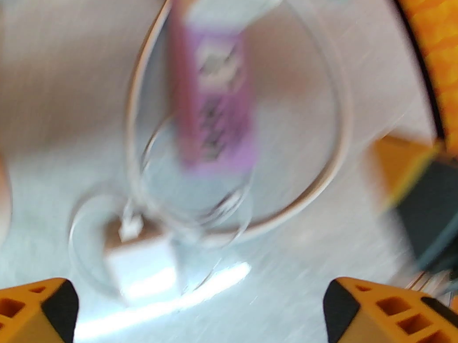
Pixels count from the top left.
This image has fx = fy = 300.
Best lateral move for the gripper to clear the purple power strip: left.
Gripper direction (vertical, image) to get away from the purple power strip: down.
